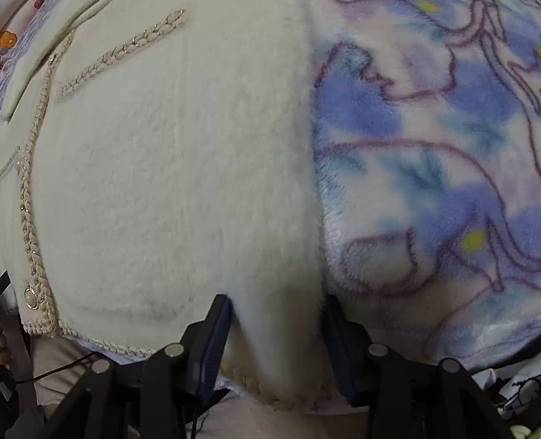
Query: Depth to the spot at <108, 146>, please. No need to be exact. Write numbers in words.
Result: Twelve centimetres
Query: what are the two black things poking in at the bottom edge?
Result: gripper fingers
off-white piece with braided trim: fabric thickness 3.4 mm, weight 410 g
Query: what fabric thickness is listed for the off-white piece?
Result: 3.4 mm
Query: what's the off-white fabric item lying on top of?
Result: a floral blanket
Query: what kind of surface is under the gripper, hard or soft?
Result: soft, a fleecy patterned blanket
